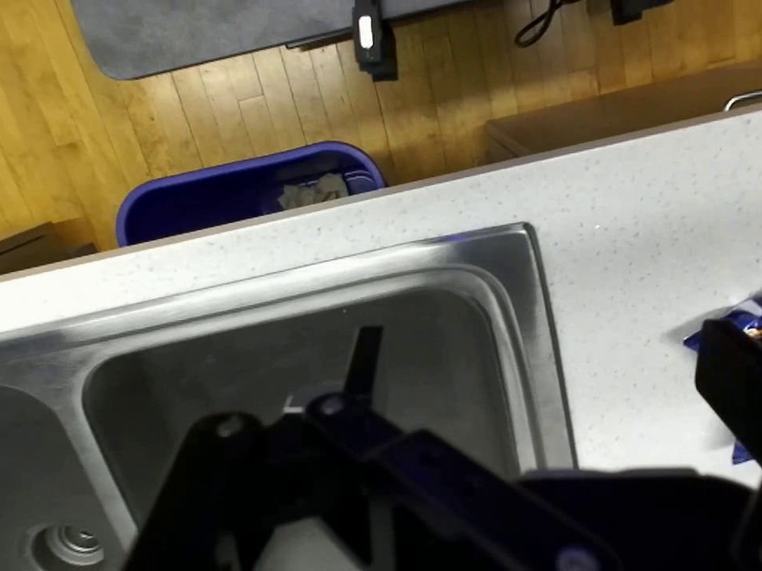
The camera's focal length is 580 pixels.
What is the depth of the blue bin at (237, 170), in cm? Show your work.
Actual size ≈ 36.7 cm
Opposite edges: (116, 218), (372, 160)
Apparent size = √((372 - 116)² + (218 - 160)²) = 262 px
Distance from the camera = focal length × actual size / apparent size = 580 × 36.7 / 262 = 81.2 cm
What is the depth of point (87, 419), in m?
0.50
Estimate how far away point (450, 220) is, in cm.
44.6
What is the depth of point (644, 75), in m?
1.25
